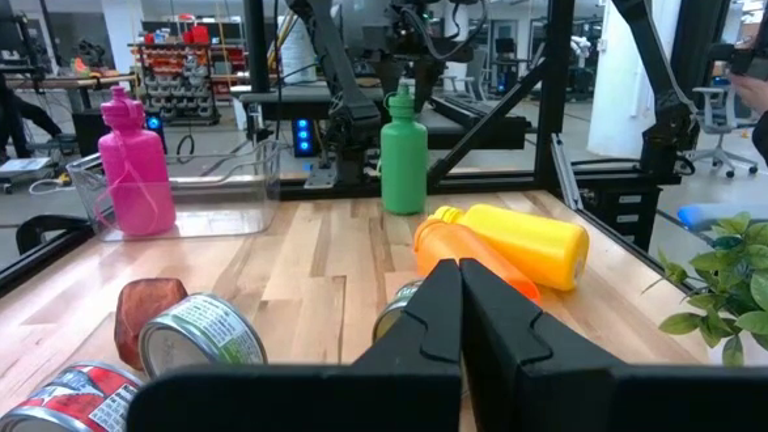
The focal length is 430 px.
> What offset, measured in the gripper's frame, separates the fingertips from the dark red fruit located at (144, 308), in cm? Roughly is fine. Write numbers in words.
Twenty-three centimetres to the left; fourteen centimetres down; nineteen centimetres forward.
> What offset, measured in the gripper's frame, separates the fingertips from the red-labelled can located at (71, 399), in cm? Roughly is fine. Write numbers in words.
Eighteen centimetres to the left; eleven centimetres down; six centimetres forward.
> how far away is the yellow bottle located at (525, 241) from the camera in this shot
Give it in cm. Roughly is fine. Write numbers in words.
Forty-five centimetres.
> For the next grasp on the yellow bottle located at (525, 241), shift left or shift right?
Right.
